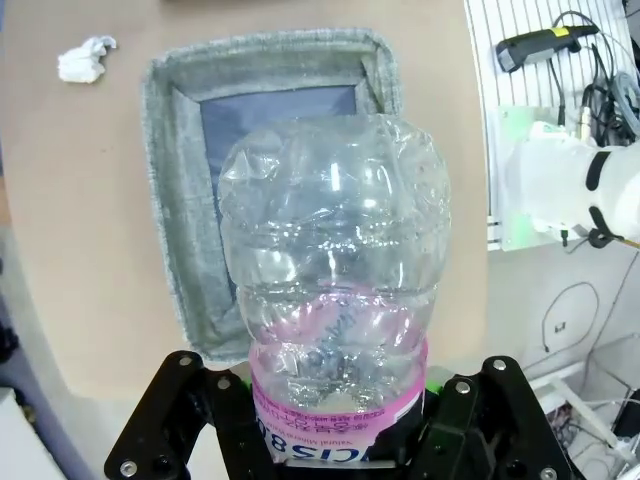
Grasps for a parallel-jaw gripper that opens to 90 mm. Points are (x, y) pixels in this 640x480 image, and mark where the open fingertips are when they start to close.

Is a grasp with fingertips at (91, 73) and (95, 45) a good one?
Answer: No

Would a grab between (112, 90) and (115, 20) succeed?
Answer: No

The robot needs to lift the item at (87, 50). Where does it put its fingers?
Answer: [[79, 96], [94, 26]]

